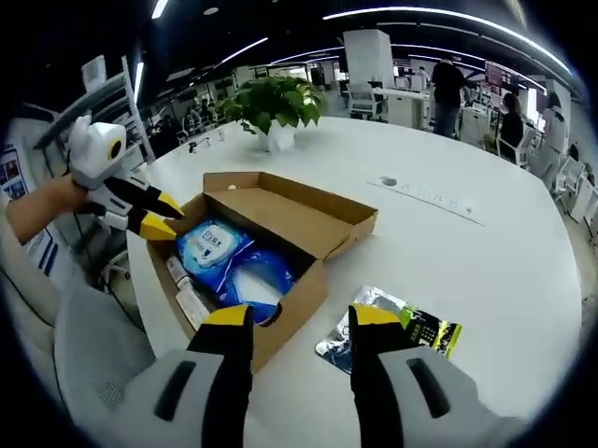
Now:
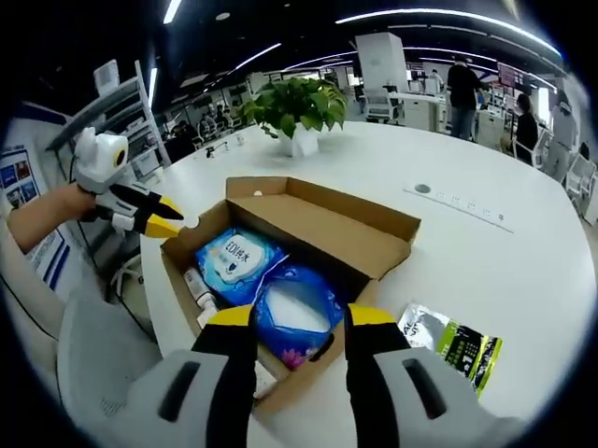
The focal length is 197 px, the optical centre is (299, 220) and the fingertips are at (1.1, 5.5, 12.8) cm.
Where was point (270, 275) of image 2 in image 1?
[238, 258]
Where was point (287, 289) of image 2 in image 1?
[251, 270]
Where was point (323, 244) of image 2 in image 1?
[283, 231]
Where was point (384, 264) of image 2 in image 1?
[332, 247]
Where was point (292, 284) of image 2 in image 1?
[256, 265]
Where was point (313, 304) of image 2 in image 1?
[271, 282]
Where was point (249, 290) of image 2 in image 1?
[219, 272]
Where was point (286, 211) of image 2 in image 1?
[256, 203]
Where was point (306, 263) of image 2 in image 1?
[269, 248]
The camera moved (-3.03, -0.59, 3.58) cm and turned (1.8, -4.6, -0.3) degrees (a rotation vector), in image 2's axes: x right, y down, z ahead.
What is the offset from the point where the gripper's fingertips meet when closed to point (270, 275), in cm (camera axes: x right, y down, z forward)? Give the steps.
Match in image 1: (238, 258)
Lens distortion: too large to triangulate
Depth ≈ 23.4 cm
Right of the camera ≈ -3.6 cm
Down from the camera ≈ 6.8 cm
Offset = (right, down, depth) − fingertips = (-3.6, 6.8, 23.4) − (1.1, 5.5, 12.8) = (-4.7, 1.3, 10.6) cm
Between the fingers? no
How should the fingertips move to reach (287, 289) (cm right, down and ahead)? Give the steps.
Match in image 1: (251, 270)
Lens distortion: too large to triangulate
Depth ≈ 21.8 cm
Right of the camera ≈ -1.4 cm
Down from the camera ≈ 8.0 cm
Offset = (right, down, depth) − fingertips = (-1.4, 8.0, 21.8) − (1.1, 5.5, 12.8) = (-2.5, 2.5, 9.0) cm
Between the fingers? no
